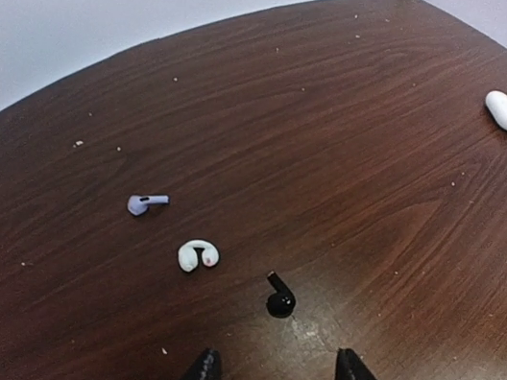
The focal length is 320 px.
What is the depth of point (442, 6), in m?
0.62
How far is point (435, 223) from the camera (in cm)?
25.1
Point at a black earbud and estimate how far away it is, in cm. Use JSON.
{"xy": [280, 302], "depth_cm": 20.4}
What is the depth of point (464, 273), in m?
0.22
